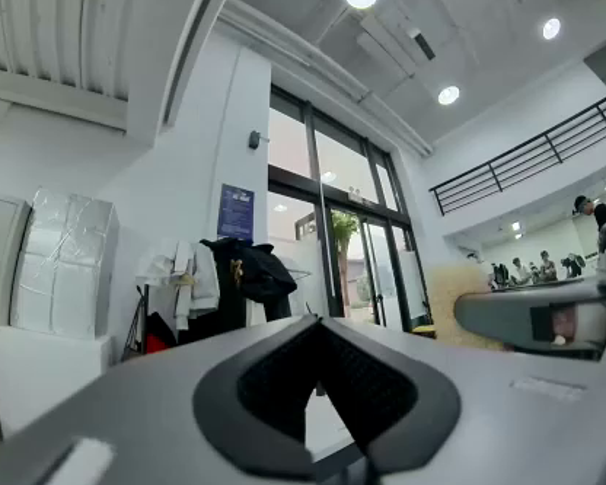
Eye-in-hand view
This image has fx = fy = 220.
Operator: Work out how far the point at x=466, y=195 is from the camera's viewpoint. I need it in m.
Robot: Roughly 4.71 meters
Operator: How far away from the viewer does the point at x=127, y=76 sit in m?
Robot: Roughly 0.99 meters
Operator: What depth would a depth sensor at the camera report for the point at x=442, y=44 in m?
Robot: Roughly 2.91 meters
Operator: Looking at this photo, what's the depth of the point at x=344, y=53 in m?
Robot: Roughly 3.28 meters
